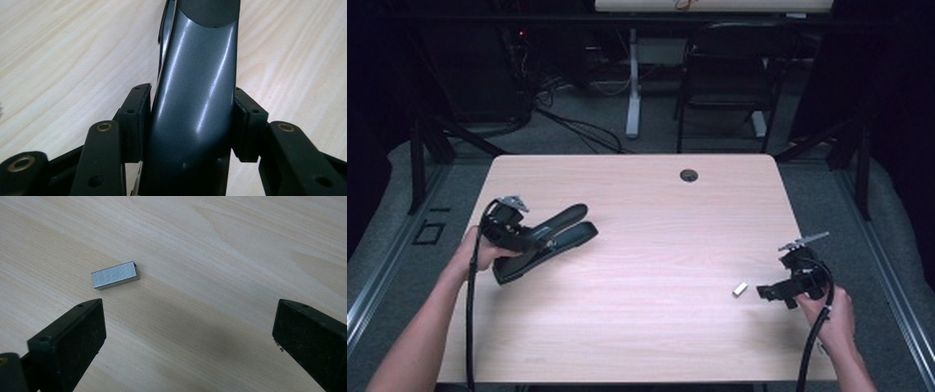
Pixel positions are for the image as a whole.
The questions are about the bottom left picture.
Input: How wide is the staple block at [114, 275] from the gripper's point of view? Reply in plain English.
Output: The physical width of the staple block at [114, 275] comes out to 1.5 centimeters.
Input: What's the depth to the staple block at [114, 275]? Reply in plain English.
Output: The staple block at [114, 275] is at a depth of 13.2 centimeters.
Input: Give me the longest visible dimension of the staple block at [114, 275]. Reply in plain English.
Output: The true length of the staple block at [114, 275], not its pixel size, is 3.4 centimeters.
